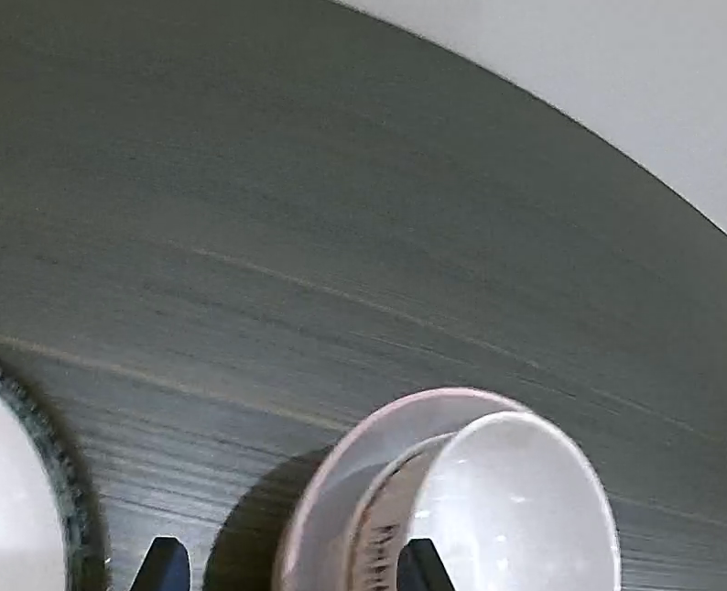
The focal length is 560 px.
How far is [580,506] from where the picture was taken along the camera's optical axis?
0.175 meters

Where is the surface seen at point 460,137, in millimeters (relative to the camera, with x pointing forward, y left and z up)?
(397, -71, 116)

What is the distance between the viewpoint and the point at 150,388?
222 millimetres

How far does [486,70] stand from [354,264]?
0.928 ft

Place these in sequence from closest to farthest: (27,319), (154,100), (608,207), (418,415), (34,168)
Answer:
(418,415)
(27,319)
(34,168)
(154,100)
(608,207)

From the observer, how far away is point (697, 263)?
0.487 metres

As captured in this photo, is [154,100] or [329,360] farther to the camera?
[154,100]

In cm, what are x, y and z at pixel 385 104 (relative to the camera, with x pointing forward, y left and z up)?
(38.0, -1.8, 13.4)

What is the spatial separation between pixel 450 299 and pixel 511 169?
0.146m

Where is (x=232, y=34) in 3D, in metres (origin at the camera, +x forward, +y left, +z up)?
(0.357, 0.085, 0.186)

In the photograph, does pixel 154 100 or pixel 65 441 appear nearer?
pixel 65 441

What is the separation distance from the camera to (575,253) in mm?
391

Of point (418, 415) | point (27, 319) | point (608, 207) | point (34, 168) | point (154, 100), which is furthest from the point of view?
point (608, 207)

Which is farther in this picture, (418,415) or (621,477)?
(621,477)

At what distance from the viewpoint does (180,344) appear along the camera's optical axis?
0.237 meters

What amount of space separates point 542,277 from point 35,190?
30.4 centimetres

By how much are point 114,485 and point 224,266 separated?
0.116m

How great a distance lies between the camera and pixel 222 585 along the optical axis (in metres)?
0.195

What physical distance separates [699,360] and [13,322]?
1.570 ft

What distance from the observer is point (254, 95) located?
33.3 centimetres

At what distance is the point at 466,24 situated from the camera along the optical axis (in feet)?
1.463

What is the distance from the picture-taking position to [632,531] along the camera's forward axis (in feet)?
0.968

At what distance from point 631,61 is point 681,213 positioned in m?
0.171
